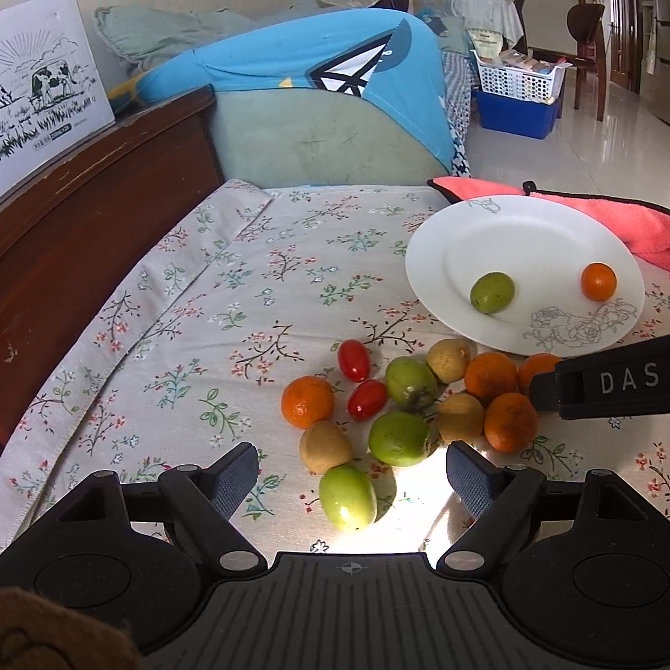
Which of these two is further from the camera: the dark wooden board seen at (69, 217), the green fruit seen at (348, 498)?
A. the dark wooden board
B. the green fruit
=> A
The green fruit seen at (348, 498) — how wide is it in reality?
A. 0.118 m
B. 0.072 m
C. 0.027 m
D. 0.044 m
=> C
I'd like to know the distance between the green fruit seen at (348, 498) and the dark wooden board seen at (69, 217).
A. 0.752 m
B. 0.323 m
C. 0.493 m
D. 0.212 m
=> B
